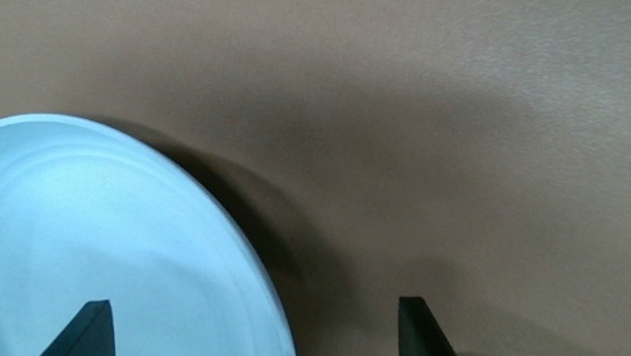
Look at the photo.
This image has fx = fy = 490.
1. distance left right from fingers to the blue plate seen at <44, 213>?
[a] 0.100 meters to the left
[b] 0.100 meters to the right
a
